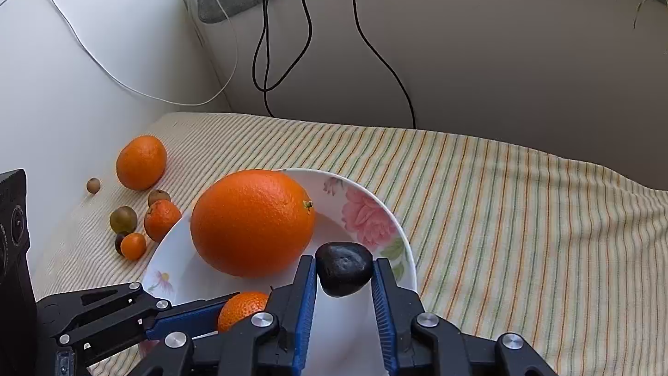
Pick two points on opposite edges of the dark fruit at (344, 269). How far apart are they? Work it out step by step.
Physical span ≈ 2.4 cm
Opposite edges: (343, 241), (345, 296)
Apparent span = √((345 − 343)² + (296 − 241)²) = 55 px
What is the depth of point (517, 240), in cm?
16.3
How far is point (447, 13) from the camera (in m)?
0.269
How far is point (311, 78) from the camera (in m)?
0.428
